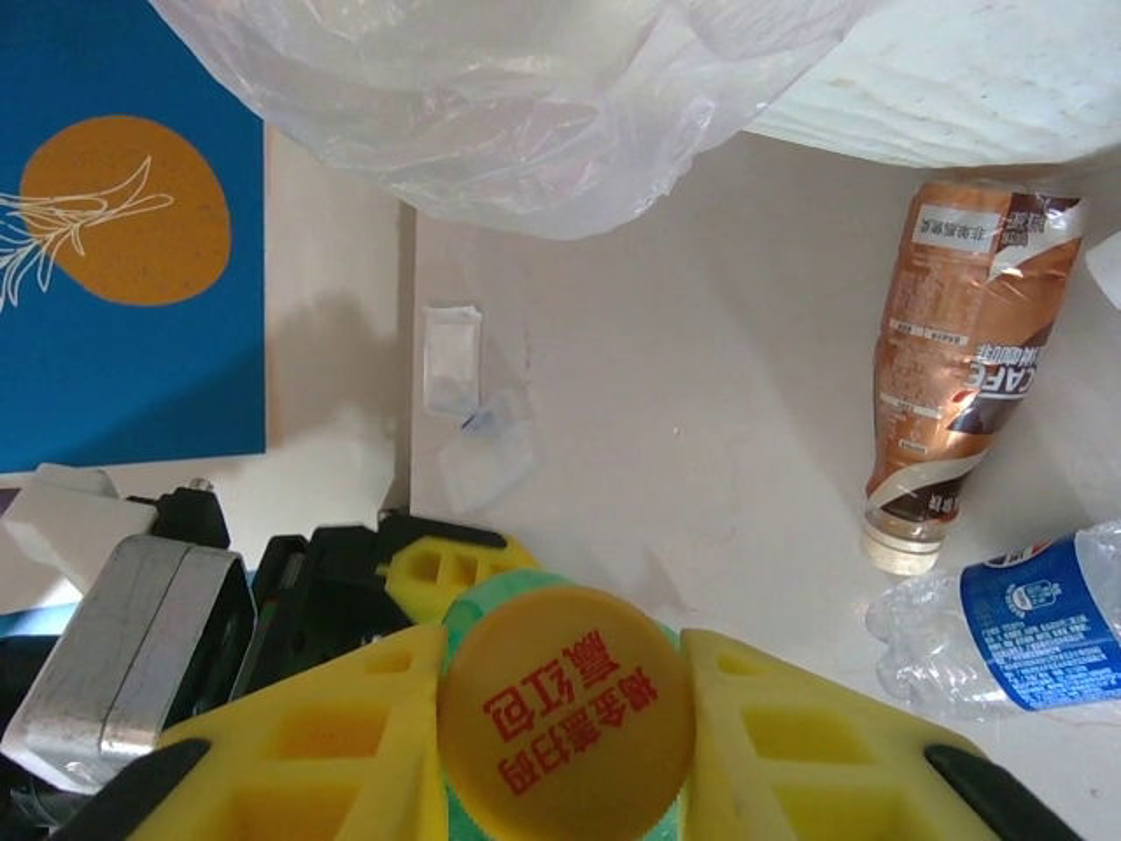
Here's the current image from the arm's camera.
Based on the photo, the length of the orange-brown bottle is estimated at 16 cm.
